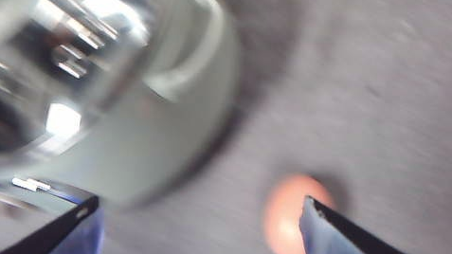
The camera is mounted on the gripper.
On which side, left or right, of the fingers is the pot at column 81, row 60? Left
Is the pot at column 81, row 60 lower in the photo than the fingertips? No
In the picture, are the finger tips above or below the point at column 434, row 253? Above
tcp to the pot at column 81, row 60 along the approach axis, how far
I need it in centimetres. 29.4 cm
